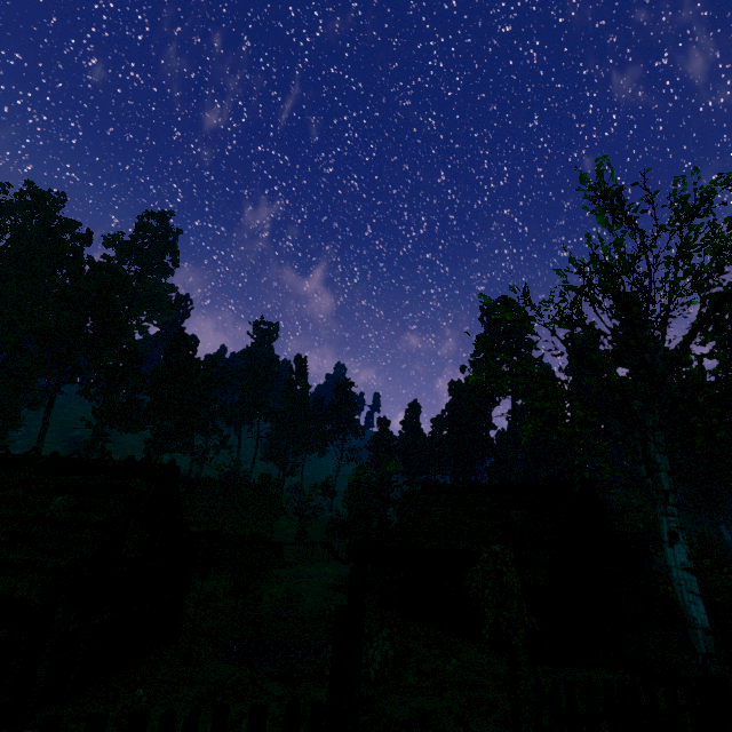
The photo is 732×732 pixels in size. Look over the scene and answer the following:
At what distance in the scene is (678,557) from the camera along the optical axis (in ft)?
35.7

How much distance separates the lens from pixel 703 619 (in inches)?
400

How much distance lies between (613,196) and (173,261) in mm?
84109

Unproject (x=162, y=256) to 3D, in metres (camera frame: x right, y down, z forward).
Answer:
(-42.61, -22.92, 76.81)

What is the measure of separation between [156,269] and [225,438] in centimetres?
3916

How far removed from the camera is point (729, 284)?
5891 cm

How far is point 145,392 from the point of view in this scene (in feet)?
191

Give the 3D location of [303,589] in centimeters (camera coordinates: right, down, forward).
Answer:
(-469, 1684, 2756)

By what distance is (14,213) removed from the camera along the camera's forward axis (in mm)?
64938

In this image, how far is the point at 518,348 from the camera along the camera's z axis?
79438 millimetres

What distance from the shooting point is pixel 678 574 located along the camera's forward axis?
35.3ft

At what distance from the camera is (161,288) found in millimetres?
68438

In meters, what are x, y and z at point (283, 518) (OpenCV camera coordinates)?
(-15.17, 27.93, 66.94)

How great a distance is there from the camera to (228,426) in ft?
255
